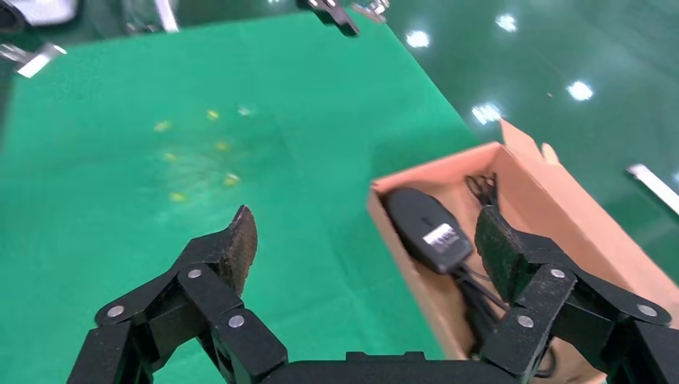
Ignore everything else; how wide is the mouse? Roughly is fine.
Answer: The width of the mouse is 6 cm.
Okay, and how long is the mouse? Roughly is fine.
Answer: The longest visible dimension of the mouse is 10 cm.
